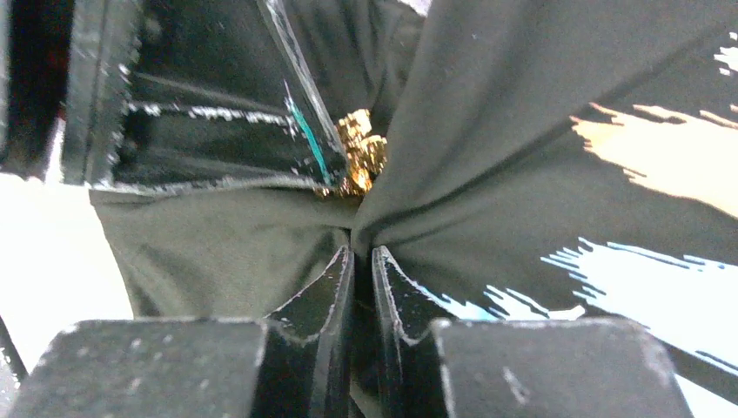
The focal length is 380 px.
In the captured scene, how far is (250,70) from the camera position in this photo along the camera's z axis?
0.10m

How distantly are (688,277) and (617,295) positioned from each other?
0.03m

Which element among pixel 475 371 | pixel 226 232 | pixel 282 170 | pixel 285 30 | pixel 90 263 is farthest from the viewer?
pixel 90 263

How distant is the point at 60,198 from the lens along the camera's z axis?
0.20 m

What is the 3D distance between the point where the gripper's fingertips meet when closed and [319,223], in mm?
22

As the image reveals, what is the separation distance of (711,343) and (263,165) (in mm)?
169

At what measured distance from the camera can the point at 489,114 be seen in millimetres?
146

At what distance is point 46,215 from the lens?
19.8cm

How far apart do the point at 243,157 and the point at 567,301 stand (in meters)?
0.13

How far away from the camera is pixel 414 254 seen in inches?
5.99

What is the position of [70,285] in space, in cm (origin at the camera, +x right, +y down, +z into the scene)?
(-15.0, 3.8, 18.9)

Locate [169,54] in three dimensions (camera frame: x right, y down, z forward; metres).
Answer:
(-0.048, -0.038, 0.090)

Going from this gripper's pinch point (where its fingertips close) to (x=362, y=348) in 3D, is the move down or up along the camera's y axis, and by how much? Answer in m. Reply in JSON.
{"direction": "down", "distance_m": 0.035}

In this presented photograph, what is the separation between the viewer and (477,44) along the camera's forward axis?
0.470 ft

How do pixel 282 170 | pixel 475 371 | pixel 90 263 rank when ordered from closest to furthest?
pixel 475 371
pixel 282 170
pixel 90 263

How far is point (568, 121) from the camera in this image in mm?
146

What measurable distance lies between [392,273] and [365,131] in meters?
0.06

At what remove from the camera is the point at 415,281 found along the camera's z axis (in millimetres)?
152

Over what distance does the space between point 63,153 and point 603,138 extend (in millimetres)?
172

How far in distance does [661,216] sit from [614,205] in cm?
1.7

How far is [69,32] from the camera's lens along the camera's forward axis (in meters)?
0.07

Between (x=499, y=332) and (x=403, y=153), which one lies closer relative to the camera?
(x=499, y=332)

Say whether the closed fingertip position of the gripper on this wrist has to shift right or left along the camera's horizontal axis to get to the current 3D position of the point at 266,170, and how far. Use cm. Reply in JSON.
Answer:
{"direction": "left", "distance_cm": 3.1}

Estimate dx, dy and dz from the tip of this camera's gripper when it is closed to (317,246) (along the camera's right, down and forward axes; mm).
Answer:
(-19, -2, 5)

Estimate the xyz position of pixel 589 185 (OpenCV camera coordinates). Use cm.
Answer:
(8.6, -0.9, 14.4)
